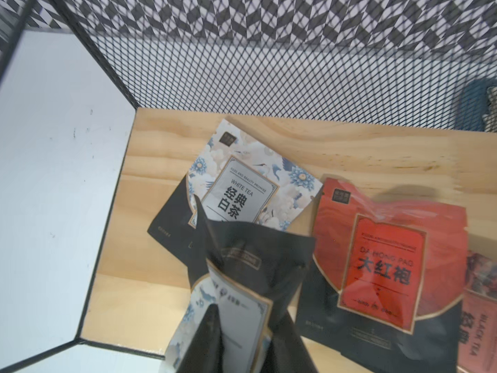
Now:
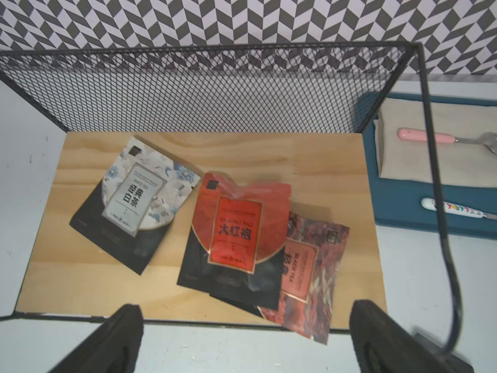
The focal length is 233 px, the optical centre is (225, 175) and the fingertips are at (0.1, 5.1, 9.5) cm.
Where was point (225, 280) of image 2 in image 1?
[367, 338]
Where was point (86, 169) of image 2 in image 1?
[164, 159]
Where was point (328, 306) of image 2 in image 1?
out of view
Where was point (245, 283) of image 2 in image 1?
[398, 346]
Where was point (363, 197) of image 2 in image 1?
out of view
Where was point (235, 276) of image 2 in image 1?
[384, 334]
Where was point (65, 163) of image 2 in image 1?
[136, 148]
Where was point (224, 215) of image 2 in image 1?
[366, 244]
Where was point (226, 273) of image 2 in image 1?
[369, 328]
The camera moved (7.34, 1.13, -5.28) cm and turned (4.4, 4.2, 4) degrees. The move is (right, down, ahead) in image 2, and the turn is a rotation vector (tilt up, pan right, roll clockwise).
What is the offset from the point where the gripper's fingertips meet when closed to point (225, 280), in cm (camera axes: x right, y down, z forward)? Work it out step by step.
Match in image 1: (367, 338)
Lens distortion: small
Corrected for the turn = (367, 338) rotated by (-4.4, -4.2, -4) degrees = (363, 348)
Parallax in x = 363 - 225 = 138 px
Pixels from centre = 363 - 225 = 138 px
Depth = (focal length × move right - pixels from centre × move ahead) / parallax = (233 × 7.34 - 138 × (-5.28)) / 138 = (1710.22 - (-728.64)) / 138 = 2438.86 / 138 = 17.7 cm
Right of the camera ≈ -0.1 cm
Down from the camera ≈ 7.4 cm
Offset = (right, down, depth) - fingertips = (-0.1, 7.4, 17.7) - (0.1, 5.1, 9.5) = (-0.2, 2.3, 8.2) cm
If I closed now, would that point be between the fingertips? no
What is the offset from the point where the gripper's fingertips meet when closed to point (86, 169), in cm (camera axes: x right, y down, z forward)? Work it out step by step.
Match in image 1: (164, 159)
Lens distortion: small
Corrected for the turn = (164, 159) rotated by (-4.4, -4.2, -4) degrees = (145, 182)
Parallax in x = 145 - 86 = 59 px
Pixels from centre = 145 - 225 = -80 px
Depth = (focal length × move right - pixels from centre × move ahead) / parallax = (233 × 7.34 - (-80) × (-5.28)) / 59 = (1710.22 - 422.4) / 59 = 1287.82 / 59 = 21.8 cm
Right of the camera = (x - centre x) × depth / focal length = (86 - 225) × 21.8 / 233 = -13.0 cm
Down from the camera = (y - centre y) × depth / focal length = (169 - 175) × 21.8 / 233 = -0.6 cm
Offset = (right, down, depth) - fingertips = (-13.0, -0.6, 21.8) - (0.1, 5.1, 9.5) = (-13.1, -5.7, 12.3) cm
If I closed now, would that point be between the fingertips? no
